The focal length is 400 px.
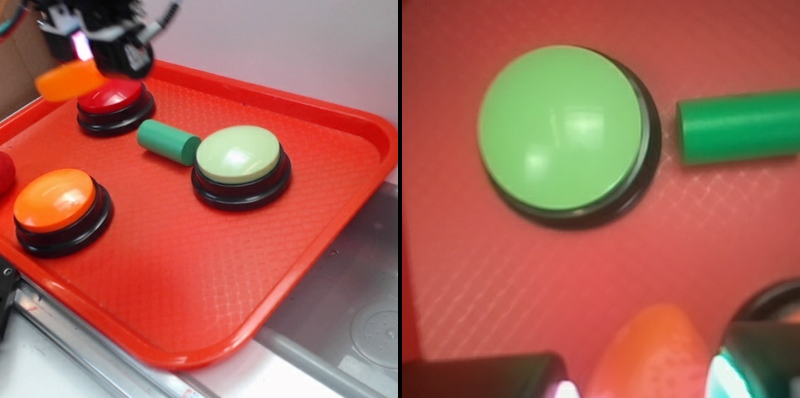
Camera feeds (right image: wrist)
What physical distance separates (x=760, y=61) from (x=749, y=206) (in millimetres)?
76

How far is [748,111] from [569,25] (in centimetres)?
10.6

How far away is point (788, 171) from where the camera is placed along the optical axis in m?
0.198

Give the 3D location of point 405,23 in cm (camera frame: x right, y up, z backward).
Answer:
(-10.9, 9.8, -23.5)

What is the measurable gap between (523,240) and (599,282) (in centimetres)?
4.6

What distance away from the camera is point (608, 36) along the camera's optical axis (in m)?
0.218

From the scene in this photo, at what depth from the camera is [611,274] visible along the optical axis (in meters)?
0.204

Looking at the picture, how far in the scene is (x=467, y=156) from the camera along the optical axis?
221mm

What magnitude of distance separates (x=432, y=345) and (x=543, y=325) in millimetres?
61

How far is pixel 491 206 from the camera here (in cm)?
21.6

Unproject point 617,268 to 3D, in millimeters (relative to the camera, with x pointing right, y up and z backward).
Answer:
(8, -35, -204)

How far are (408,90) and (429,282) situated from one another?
0.105 meters

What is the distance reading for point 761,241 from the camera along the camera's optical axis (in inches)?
7.69

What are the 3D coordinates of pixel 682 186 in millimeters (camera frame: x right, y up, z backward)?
(41, 7, -204)

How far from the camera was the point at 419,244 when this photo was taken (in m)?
0.219

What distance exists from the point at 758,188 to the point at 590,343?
0.117 meters

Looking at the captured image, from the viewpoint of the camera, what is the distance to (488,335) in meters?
0.208

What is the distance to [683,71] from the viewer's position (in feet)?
0.692
